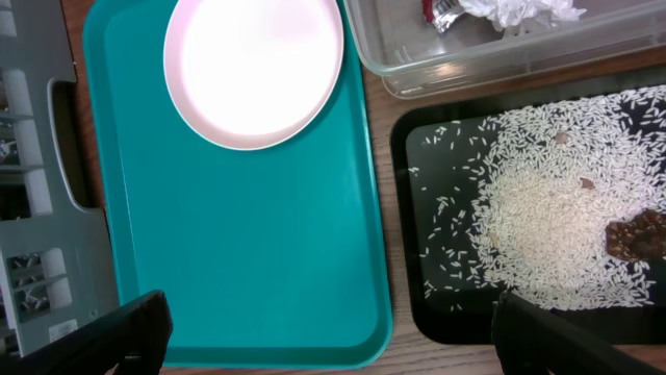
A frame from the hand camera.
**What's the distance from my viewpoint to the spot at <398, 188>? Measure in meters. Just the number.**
0.305

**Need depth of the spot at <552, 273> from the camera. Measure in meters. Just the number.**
0.274

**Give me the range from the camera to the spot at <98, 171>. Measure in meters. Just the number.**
0.399

